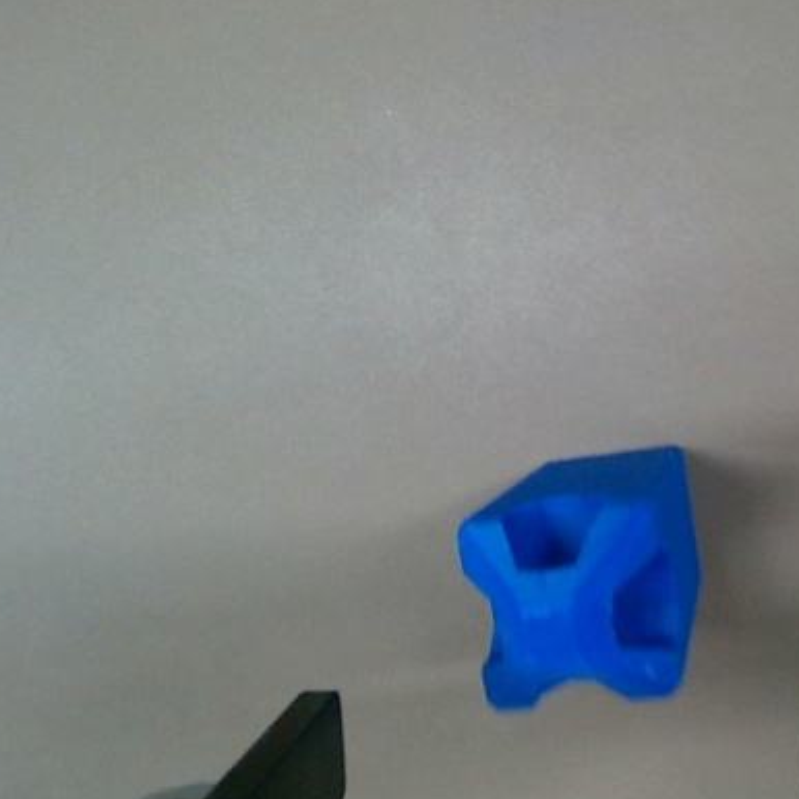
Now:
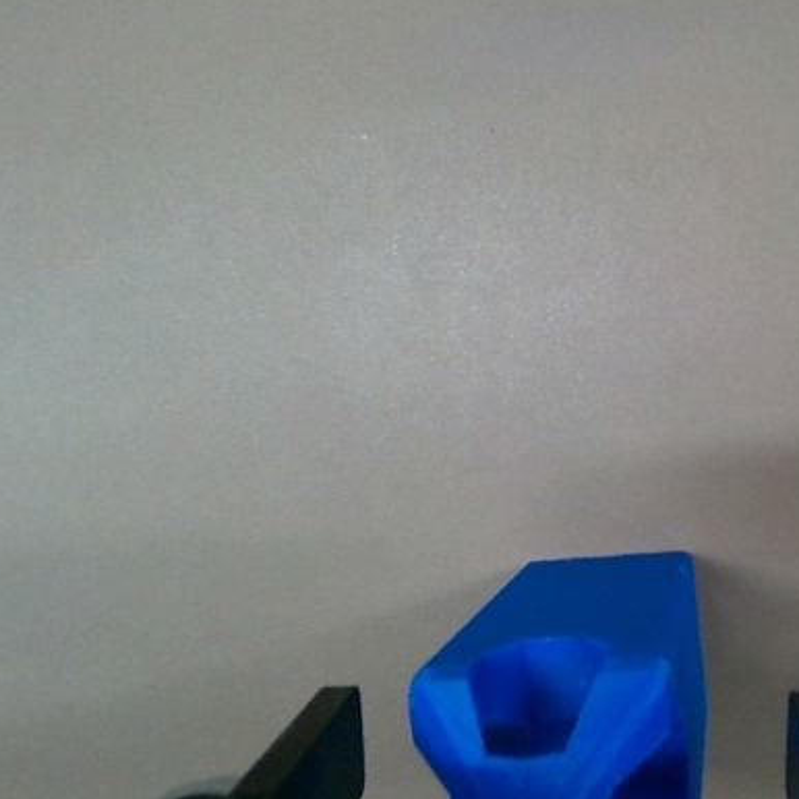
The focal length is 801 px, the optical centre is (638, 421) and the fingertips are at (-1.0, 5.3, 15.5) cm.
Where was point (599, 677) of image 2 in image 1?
[601, 513]
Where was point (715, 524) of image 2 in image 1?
[702, 422]
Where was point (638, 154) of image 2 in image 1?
[620, 113]
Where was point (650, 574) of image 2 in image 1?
[646, 457]
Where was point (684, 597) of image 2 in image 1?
[673, 469]
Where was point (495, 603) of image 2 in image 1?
[519, 483]
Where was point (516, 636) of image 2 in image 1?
[536, 498]
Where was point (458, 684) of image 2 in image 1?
[495, 527]
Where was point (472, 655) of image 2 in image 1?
[503, 511]
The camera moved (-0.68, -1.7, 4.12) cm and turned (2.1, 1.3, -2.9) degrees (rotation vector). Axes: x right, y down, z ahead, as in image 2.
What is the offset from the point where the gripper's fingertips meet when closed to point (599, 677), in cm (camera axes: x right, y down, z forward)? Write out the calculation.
Match in image 1: (601, 513)
Lens distortion: small
With the camera's turn undone = (601, 513) rotated by (-2.1, -1.3, 2.9) degrees = (577, 541)
Parallax in y = 541 - 677 = -136 px
Pixels from centre = 541 - 421 = 120 px
Depth = (focal length · move down - pixels from centre · move ahead) / parallax = (801 · (-1.7) - 120 · 4.12) / (-136) = (-1361.7 - 494.4) / (-136) = -1856.1 / (-136) = 13.6 cm
Right of the camera = (x - centre x) · depth / focal length = (599 - 638) · 13.6 / 801 = -0.7 cm
Down from the camera = (y - centre y) · depth / focal length = (677 - 421) · 13.6 / 801 = 4.3 cm
Offset = (right, down, depth) - fingertips = (-0.7, 4.3, 13.6) - (-1.0, 5.3, 15.5) = (0.3, -1.0, -1.9) cm
Would closing now pinch that exact spot? maybe
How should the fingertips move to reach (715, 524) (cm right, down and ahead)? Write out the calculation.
Match in image 1: (702, 422)
Lens distortion: small
With the camera's turn undone = (702, 422) rotated by (-2.1, -1.3, 2.9) degrees = (683, 454)
Parallax in y = 454 - 524 = -70 px
Pixels from centre = 454 - 421 = 33 px
Depth = (focal length · move down - pixels from centre · move ahead) / parallax = (801 · (-1.7) - 33 · 4.12) / (-70) = (-1361.7 - 135.96) / (-70) = -1497.66 / (-70) = 21.4 cm
Right of the camera = (x - centre x) · depth / focal length = (715 - 638) · 21.4 / 801 = 2.1 cm
Down from the camera = (y - centre y) · depth / focal length = (524 - 421) · 21.4 / 801 = 2.8 cm
Offset = (right, down, depth) - fingertips = (2.1, 2.8, 21.4) - (-1.0, 5.3, 15.5) = (3.1, -2.5, 5.9) cm
Would closing now pinch that exact spot? no
